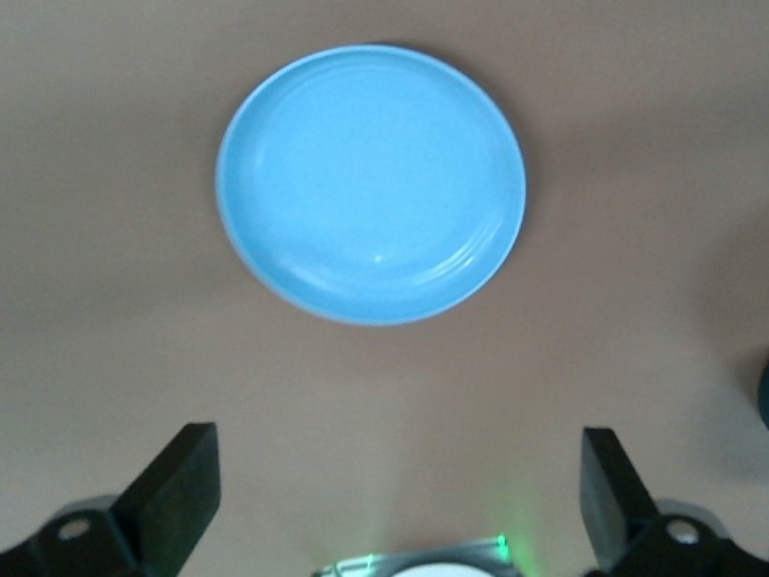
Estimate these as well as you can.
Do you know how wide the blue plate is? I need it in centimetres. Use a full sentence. In reality, the blue plate is 20.1 cm wide.
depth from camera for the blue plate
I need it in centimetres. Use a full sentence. Relative to the camera, the blue plate sits at a depth of 41.1 cm.
